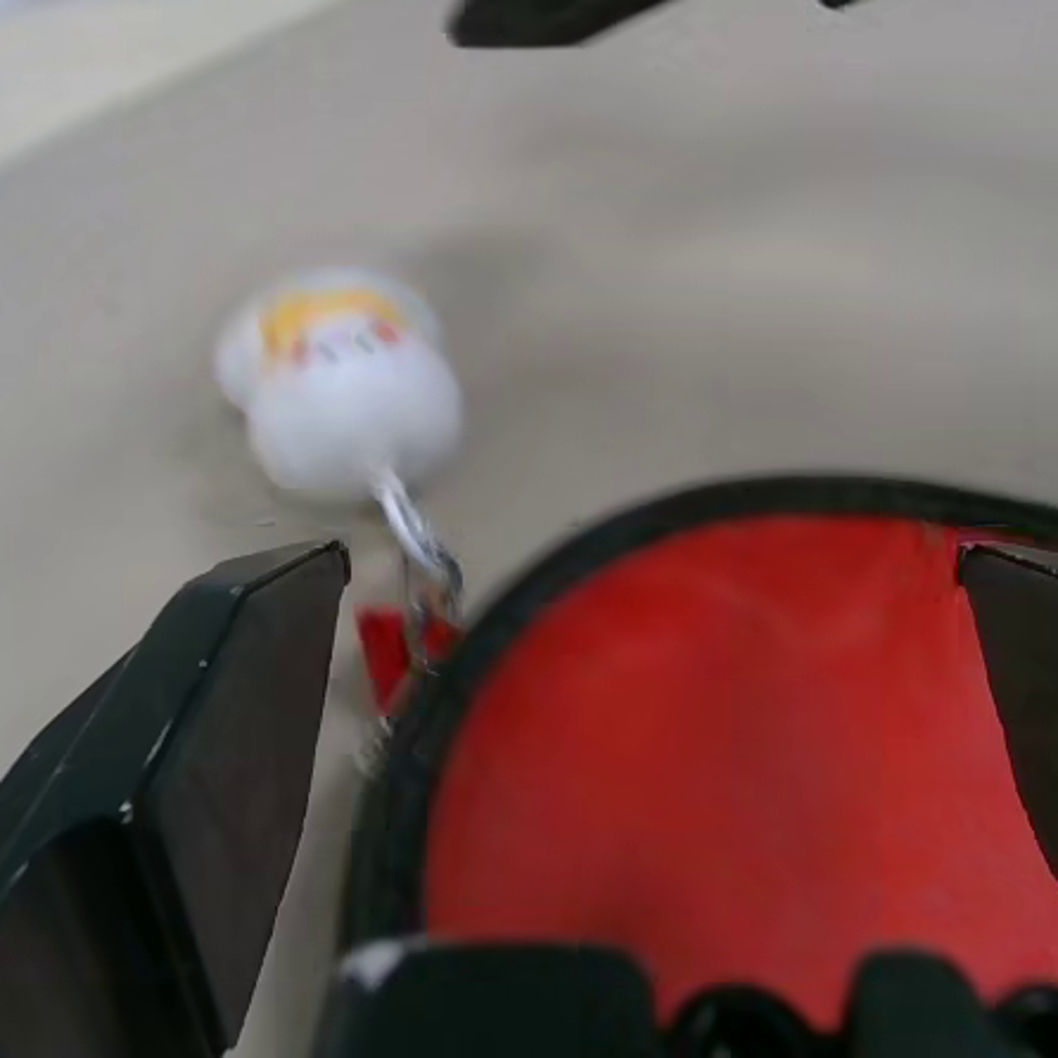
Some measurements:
### For a 10 cm opening, is the small white plush charm narrow enough?
Yes

### Find the distance between the small white plush charm and the camera.
Seen from the camera, the small white plush charm lies at a depth of 20.1 cm.

